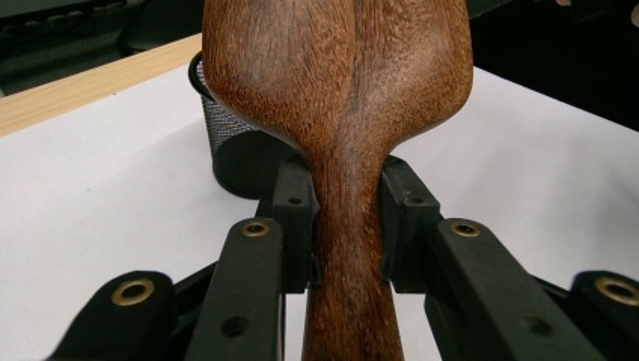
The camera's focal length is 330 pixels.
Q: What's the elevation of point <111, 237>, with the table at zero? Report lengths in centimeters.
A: About 0.0 centimetres.
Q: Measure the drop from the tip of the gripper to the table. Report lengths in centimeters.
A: About 13.9 centimetres.
